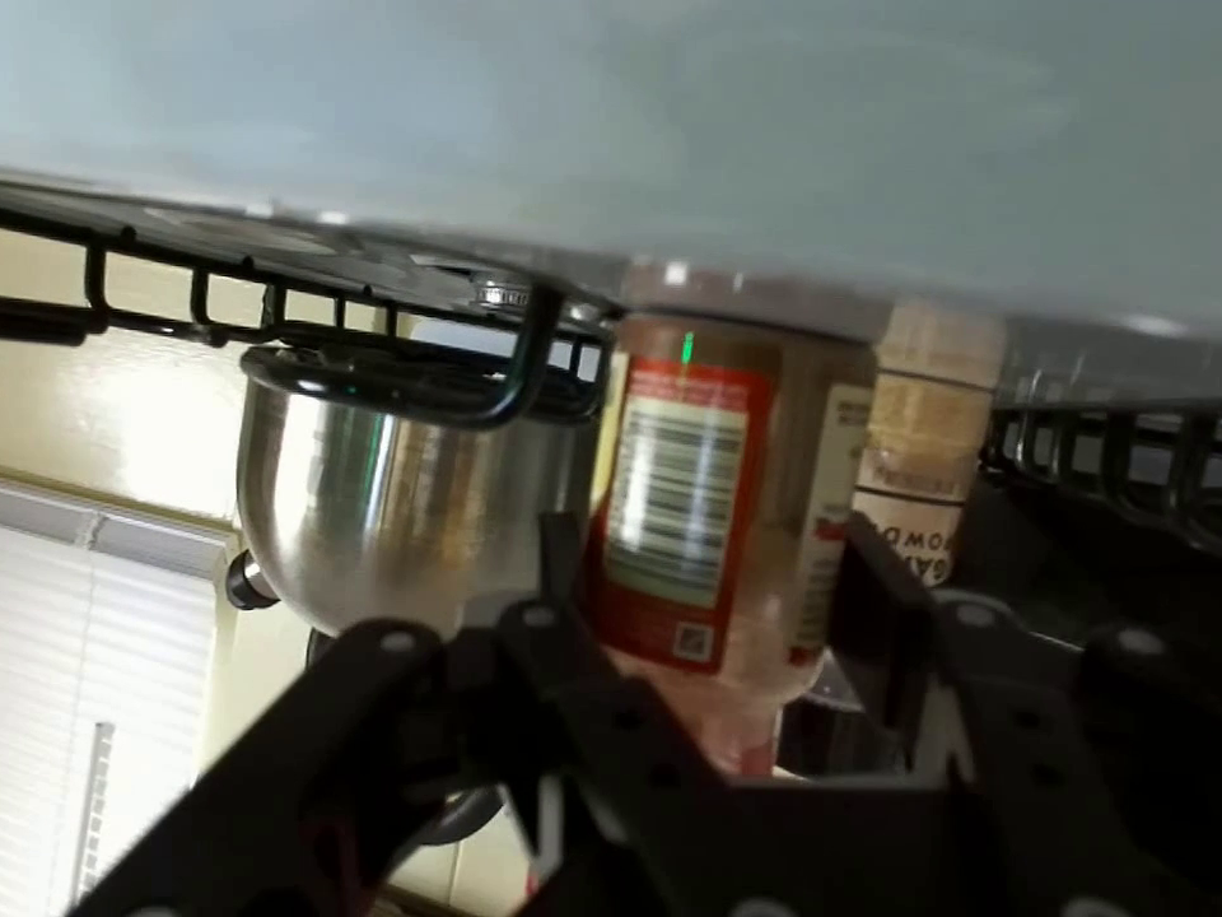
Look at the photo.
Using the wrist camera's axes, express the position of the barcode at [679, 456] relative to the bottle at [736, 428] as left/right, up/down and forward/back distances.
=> left: 0.8cm; down: 0.4cm; forward: 0.4cm
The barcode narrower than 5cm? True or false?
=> true
